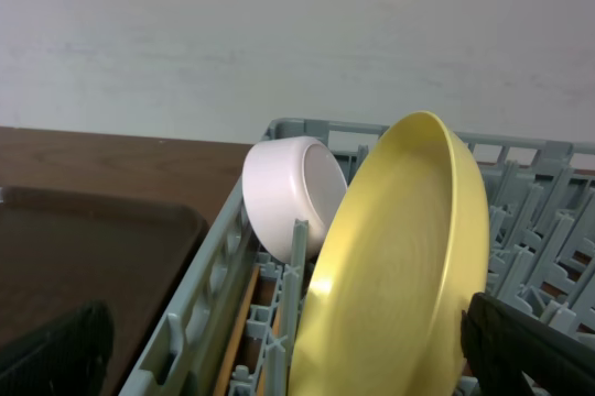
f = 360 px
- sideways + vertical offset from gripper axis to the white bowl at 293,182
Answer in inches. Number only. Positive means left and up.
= [-0.3, -1.4]
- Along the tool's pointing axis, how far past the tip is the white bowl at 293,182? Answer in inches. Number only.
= 7.4
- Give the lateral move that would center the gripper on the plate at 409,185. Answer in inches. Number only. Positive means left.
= -3.0
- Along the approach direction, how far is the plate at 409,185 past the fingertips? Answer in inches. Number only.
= 5.1
